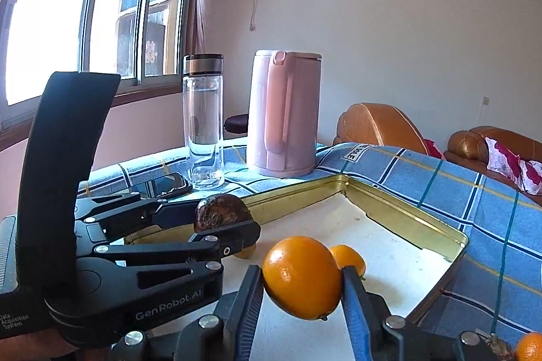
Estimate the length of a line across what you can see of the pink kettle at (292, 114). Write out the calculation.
True size ≈ 12.4 cm
Edge pixels: (249, 112), (317, 116)
Size in the image = √((317 − 249)² + (116 − 112)²) = 68 px
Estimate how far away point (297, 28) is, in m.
2.010
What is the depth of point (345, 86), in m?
2.254
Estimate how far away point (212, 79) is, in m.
0.337
